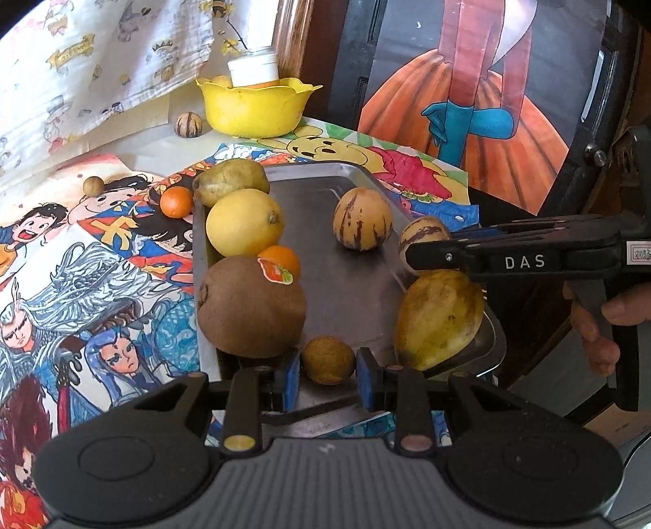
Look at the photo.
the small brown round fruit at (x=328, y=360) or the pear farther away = pear
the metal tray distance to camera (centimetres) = 34.9
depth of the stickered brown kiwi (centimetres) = 14.1
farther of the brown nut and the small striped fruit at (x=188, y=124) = small striped fruit
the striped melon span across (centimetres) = 5.0
